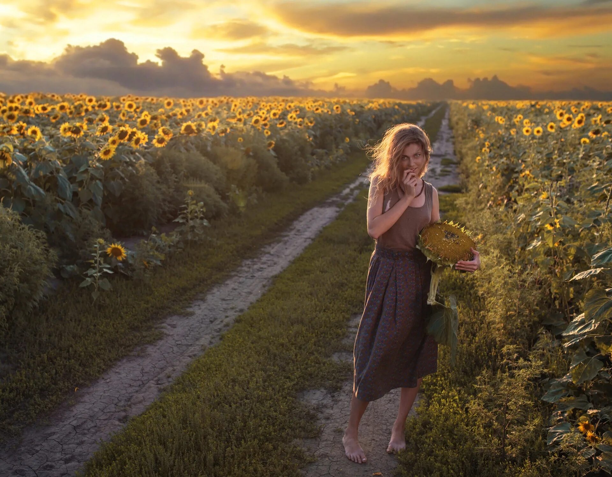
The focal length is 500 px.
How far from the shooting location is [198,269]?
7312 mm

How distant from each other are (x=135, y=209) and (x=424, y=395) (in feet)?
18.7

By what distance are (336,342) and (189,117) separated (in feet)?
34.2

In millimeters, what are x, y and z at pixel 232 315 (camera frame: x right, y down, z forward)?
(-876, 922, 6012)

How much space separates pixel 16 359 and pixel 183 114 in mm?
8861

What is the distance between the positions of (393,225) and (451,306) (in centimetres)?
62

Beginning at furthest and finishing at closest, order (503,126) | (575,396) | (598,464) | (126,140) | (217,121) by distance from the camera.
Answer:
(503,126), (217,121), (126,140), (575,396), (598,464)

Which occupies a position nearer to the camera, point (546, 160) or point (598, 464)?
point (598, 464)

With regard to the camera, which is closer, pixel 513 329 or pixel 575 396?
pixel 575 396

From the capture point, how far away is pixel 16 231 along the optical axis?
17.4ft

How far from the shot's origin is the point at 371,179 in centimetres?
327

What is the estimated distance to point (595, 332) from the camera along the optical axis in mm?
3506

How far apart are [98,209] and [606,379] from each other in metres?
6.35

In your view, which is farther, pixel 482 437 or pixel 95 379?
pixel 95 379

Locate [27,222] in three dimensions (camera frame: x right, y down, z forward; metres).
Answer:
(-3.40, -0.19, 6.13)

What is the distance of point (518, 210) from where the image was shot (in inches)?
254

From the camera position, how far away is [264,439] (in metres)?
3.72

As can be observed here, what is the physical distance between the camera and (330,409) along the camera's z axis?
4.14 metres

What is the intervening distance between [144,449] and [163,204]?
573cm

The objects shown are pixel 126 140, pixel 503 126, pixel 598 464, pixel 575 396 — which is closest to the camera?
pixel 598 464

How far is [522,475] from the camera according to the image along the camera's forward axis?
10.6ft

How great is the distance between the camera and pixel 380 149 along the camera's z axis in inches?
132

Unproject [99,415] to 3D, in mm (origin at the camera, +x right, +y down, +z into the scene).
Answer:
(-1696, 1452, 4129)
